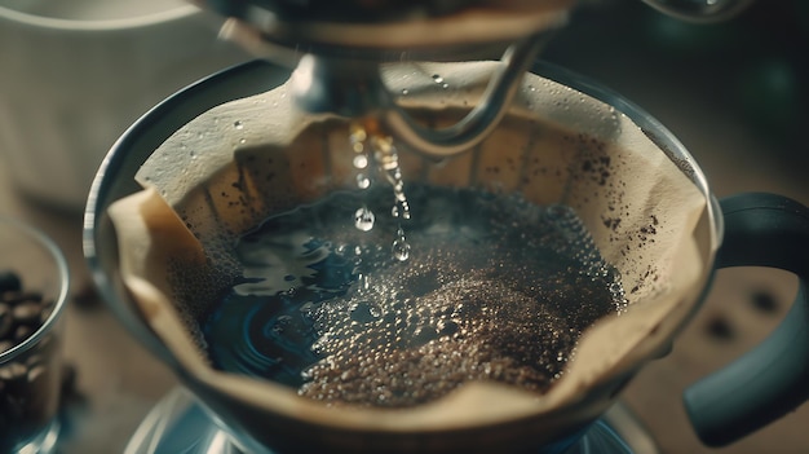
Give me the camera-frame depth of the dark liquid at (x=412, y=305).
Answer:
9.8 inches
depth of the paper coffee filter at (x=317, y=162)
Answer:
10.4 inches
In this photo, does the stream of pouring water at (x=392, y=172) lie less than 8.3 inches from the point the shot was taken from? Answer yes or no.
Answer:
no
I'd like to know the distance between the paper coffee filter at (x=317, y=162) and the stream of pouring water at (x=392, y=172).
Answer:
0.6 inches
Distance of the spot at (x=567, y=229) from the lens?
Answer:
10.3 inches
